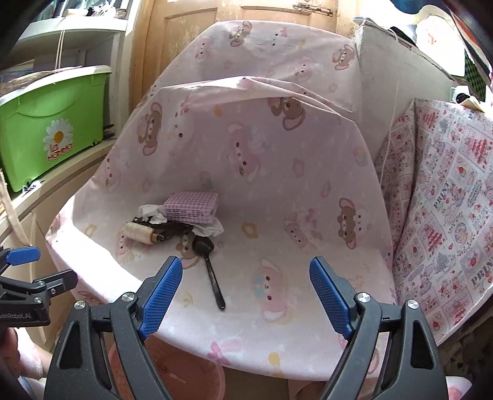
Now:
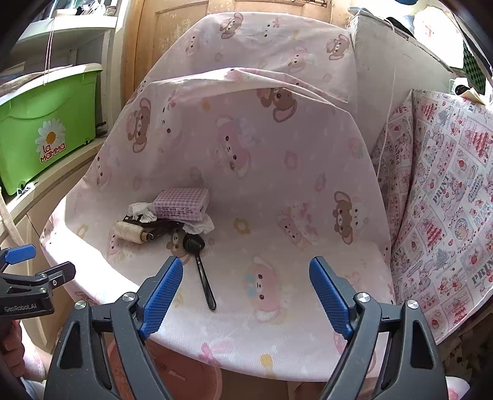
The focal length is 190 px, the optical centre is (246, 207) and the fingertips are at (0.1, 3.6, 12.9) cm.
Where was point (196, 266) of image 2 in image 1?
[206, 267]
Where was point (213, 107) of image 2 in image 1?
[225, 114]
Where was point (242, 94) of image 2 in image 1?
[254, 103]
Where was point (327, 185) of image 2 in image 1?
[332, 192]
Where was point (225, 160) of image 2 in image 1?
[235, 166]
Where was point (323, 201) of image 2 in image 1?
[328, 207]
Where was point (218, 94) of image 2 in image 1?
[230, 102]
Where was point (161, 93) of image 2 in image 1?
[174, 98]
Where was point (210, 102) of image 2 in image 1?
[222, 108]
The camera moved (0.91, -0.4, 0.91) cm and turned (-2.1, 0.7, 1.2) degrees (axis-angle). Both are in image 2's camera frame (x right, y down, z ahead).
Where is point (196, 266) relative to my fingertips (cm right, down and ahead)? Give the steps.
Match in image 1: (206, 267)
Lens distortion: small
Corrected for the turn = (206, 267) rotated by (2.1, -0.7, -1.2) degrees = (205, 260)
Parallax in x = 205 − 196 = 9 px, too small to triangulate
Depth by eye ≈ 21.7 cm
Right of the camera ≈ -6.0 cm
Down from the camera ≈ 7.2 cm
Offset = (right, down, depth) − fingertips = (-6.0, 7.2, 21.7) − (0.1, 3.6, 12.9) = (-6.1, 3.6, 8.8) cm
Between the fingers? no
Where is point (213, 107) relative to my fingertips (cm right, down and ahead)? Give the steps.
Match in image 1: (225, 114)
Lens distortion: too large to triangulate
Depth by eye ≈ 23.6 cm
Right of the camera ≈ -4.6 cm
Down from the camera ≈ -14.0 cm
Offset = (right, down, depth) − fingertips = (-4.6, -14.0, 23.6) − (0.1, 3.6, 12.9) = (-4.7, -17.6, 10.7) cm
Between the fingers? no
